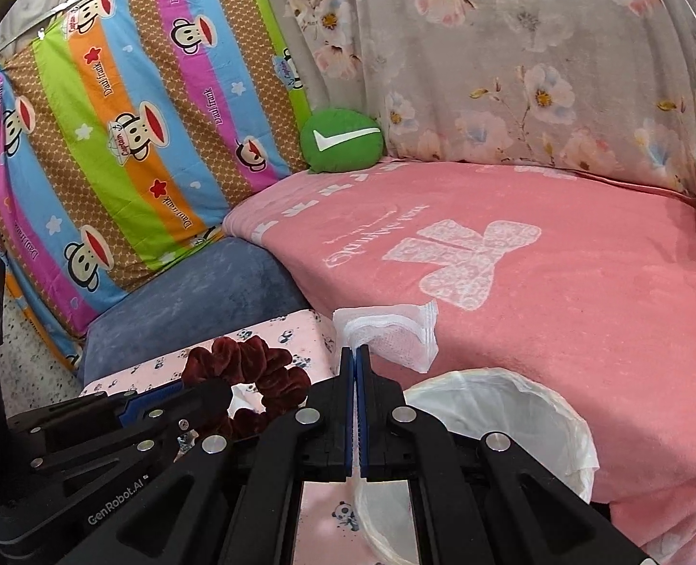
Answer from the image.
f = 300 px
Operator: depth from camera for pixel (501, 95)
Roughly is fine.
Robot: 64 cm
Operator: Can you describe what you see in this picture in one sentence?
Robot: My black gripper is holding a small white packet near an open lined bin, with a dark scrunchie, a pink blanket and colourful patterned fabrics around it.
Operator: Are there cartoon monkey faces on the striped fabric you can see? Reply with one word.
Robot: Yes
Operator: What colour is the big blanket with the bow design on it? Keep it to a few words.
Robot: Pink with white
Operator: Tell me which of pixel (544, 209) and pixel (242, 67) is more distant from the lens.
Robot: pixel (242, 67)
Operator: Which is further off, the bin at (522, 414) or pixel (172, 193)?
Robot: pixel (172, 193)
